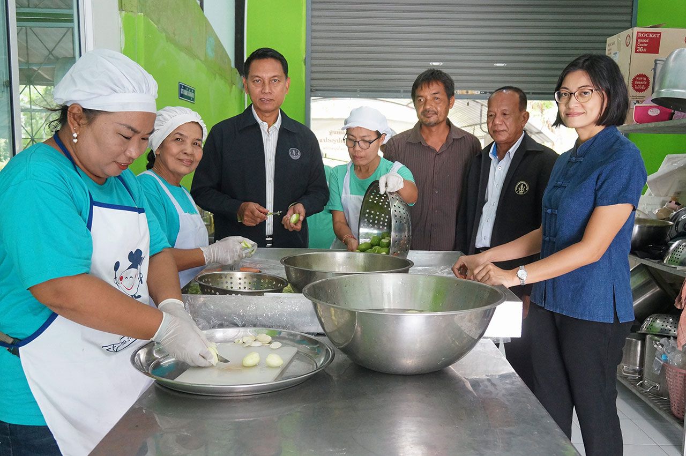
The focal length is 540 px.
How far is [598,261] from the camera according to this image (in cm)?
187

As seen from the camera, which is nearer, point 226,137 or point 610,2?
point 226,137

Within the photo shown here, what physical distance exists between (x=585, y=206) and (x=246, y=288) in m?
1.22

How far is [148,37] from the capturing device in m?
2.85

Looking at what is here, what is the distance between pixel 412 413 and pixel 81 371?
0.81 metres

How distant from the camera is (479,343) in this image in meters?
1.37

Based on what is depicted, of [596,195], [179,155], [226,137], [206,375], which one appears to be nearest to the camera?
[206,375]

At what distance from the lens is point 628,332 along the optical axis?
194 centimetres

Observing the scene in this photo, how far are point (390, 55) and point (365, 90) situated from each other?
0.45 meters

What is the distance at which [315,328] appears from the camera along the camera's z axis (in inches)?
59.2

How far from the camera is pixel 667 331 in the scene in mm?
3143

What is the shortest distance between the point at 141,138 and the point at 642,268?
139 inches

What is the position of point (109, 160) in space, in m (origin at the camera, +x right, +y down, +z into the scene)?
(-0.54, -0.15, 1.23)

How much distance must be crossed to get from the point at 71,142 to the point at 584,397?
1.84 meters

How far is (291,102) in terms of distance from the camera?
584 centimetres

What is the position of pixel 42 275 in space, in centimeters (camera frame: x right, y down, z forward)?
(-59, 9, 105)

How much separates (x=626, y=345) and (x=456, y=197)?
1458 millimetres

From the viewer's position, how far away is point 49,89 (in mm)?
2273

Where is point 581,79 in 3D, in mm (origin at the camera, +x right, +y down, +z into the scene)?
(832, -517, 1867)

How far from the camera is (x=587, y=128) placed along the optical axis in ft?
6.33

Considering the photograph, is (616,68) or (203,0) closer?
(616,68)

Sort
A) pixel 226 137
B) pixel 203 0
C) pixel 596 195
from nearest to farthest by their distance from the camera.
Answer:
pixel 596 195 < pixel 226 137 < pixel 203 0

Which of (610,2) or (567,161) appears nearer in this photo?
(567,161)
